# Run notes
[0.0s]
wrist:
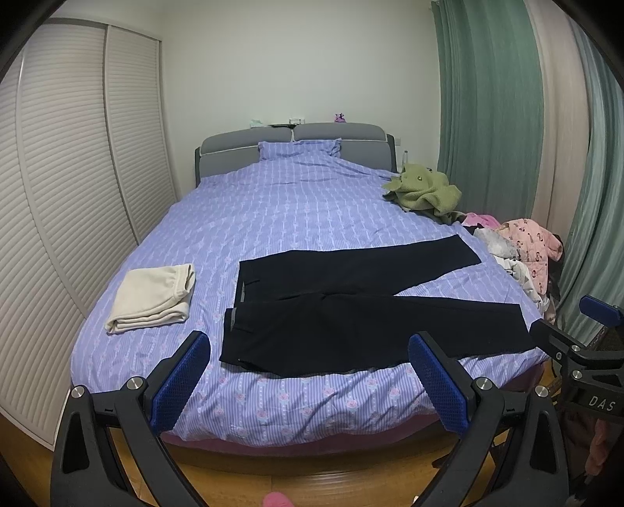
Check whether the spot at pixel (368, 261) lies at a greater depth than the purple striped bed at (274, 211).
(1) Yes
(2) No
(2)
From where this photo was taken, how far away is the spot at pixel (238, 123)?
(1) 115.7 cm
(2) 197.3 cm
(2)
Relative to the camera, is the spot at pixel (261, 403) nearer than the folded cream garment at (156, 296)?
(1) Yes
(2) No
(1)
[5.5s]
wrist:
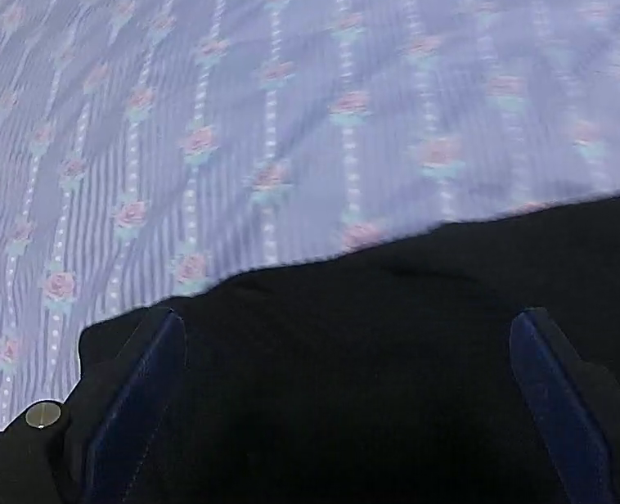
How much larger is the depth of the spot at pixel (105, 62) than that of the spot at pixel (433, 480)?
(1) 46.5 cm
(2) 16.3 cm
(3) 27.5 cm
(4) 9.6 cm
(2)
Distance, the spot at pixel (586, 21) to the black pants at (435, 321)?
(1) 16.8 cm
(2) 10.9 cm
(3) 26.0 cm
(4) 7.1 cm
(3)
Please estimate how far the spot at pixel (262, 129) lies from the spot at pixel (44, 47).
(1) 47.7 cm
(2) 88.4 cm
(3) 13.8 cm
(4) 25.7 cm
(4)
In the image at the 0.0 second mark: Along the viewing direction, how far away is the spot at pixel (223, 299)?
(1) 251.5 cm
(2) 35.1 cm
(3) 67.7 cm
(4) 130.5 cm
(3)
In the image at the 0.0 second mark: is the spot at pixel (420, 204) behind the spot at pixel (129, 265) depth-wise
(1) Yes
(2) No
(1)
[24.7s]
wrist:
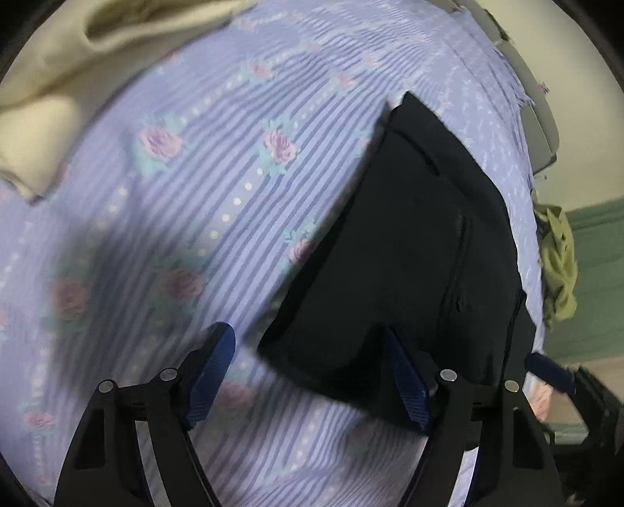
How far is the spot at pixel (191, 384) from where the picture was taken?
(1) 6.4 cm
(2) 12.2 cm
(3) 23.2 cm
(1)
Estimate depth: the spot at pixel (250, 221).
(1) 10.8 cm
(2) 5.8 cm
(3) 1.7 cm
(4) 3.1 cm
(1)
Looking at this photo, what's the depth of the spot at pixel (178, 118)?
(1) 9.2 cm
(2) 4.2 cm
(1)
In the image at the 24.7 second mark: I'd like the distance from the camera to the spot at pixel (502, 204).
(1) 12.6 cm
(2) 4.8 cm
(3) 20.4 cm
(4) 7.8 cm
(3)
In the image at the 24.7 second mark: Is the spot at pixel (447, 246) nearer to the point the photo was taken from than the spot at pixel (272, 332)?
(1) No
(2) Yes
(1)
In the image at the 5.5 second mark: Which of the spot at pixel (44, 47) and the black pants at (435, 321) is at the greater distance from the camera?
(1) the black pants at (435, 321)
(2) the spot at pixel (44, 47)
(2)
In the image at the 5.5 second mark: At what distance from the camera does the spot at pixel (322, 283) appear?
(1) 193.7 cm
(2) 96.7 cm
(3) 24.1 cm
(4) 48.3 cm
(3)
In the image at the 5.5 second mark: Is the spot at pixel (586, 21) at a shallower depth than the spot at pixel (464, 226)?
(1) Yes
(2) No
(2)
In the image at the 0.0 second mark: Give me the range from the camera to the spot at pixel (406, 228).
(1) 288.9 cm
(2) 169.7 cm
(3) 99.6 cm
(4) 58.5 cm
(3)
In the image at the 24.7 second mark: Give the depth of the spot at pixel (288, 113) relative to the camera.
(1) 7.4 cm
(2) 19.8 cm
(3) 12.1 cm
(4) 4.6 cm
(3)
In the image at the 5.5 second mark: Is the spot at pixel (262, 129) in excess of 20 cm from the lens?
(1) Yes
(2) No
(1)
